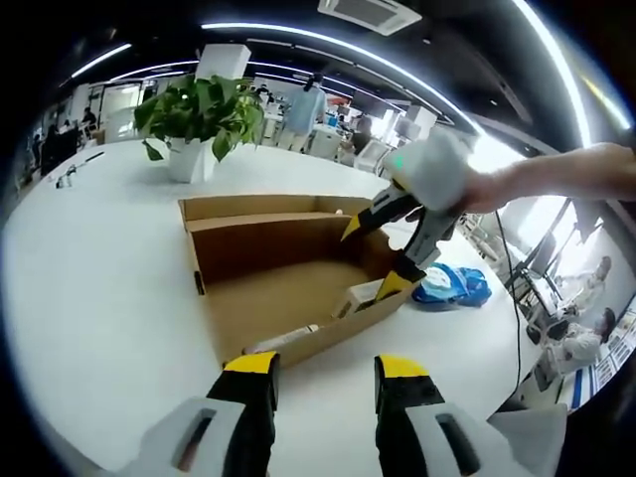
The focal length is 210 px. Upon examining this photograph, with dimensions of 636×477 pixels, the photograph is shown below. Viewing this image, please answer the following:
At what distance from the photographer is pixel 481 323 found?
1.319ft

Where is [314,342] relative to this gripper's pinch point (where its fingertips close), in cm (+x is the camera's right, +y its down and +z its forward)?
(-1.1, 3.2, 7.3)

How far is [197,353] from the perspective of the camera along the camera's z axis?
0.604 ft

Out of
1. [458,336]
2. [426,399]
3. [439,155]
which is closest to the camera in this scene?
[426,399]

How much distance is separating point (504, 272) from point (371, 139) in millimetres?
2280

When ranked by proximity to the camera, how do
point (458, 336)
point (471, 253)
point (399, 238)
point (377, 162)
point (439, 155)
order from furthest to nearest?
point (377, 162)
point (471, 253)
point (399, 238)
point (458, 336)
point (439, 155)

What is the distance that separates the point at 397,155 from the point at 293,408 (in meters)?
0.28

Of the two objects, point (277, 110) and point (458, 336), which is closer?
point (458, 336)

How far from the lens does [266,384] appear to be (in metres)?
0.07

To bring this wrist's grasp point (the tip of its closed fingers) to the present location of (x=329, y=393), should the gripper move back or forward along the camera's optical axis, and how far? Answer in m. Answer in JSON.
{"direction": "forward", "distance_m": 0.081}

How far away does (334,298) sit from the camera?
31.6 centimetres

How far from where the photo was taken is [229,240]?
23.9 centimetres

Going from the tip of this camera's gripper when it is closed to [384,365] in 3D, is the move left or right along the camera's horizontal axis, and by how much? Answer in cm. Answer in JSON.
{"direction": "right", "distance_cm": 3.0}

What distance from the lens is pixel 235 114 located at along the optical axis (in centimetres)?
37.5

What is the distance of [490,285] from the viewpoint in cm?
59.7

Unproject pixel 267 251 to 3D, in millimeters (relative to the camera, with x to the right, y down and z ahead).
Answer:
(-85, -11, 291)

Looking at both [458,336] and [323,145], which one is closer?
[458,336]

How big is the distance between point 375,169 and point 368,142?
0.44 m

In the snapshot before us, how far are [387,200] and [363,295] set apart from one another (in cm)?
12.6

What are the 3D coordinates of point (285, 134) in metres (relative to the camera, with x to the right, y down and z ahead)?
(-0.541, -1.606, 2.319)

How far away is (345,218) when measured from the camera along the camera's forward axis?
0.34 metres

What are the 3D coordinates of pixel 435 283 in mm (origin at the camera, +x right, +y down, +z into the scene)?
(217, 49, 381)

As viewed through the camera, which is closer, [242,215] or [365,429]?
[365,429]

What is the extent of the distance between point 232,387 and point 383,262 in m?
0.32

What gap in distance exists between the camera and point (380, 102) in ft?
8.11

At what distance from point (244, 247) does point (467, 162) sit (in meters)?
0.28

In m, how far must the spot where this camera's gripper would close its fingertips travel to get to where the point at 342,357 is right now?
0.15
